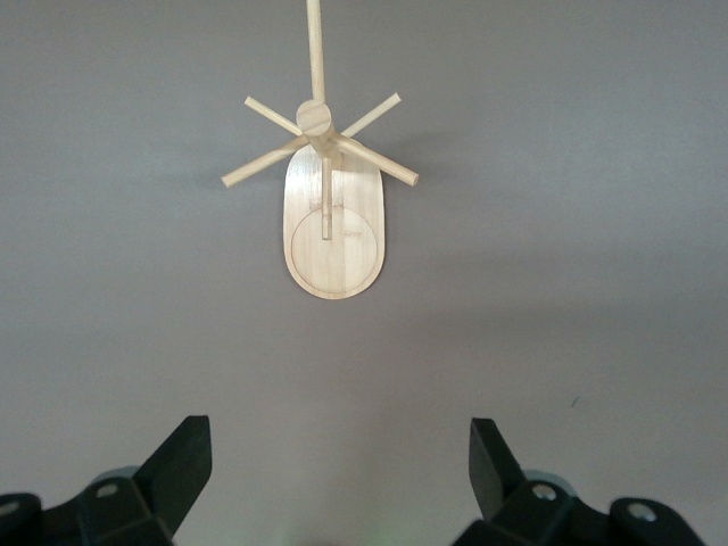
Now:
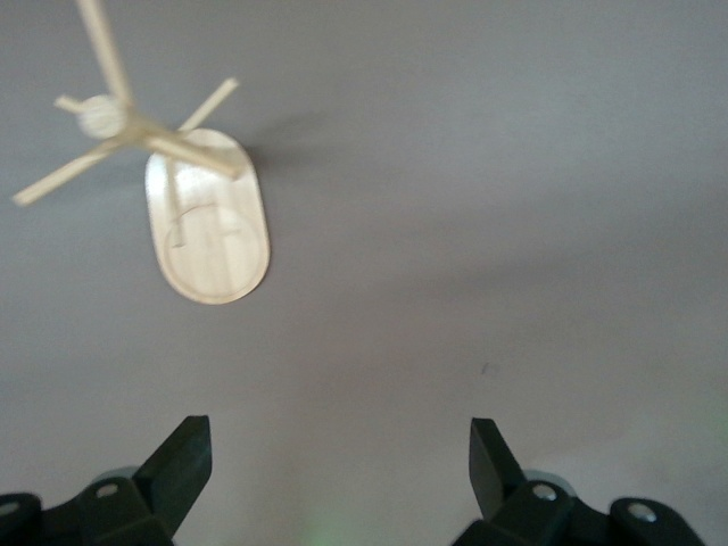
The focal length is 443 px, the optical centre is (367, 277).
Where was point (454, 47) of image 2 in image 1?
[590, 82]
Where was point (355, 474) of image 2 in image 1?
[429, 486]
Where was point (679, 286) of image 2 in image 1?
out of view
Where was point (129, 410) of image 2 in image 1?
[233, 384]
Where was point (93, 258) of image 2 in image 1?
[227, 242]
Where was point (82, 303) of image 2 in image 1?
[211, 280]
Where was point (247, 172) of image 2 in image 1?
[377, 180]
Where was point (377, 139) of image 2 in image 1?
[501, 163]
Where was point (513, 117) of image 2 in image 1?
[641, 156]
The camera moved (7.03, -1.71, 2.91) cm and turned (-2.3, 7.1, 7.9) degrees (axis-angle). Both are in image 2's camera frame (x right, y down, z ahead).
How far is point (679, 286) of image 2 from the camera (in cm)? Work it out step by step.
In image 1: out of view, so can't triangulate
Depth ≈ 69.9 cm
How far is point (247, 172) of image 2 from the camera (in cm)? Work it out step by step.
In image 1: (377, 180)
Lens distortion: small
Without the rotation = (377, 180) rotated by (2.3, -7.1, -7.9) degrees = (307, 164)
Shift in x = 307 - 247 = 60 px
Pixels from centre = 307 - 367 = -60 px
Depth = (focal length * move right - pixels from centre * move ahead) / shift = (443 * 7.03 - (-60) * 2.91) / 60 = (3114.29 - (-174.6)) / 60 = 3288.89 / 60 = 54.8 cm
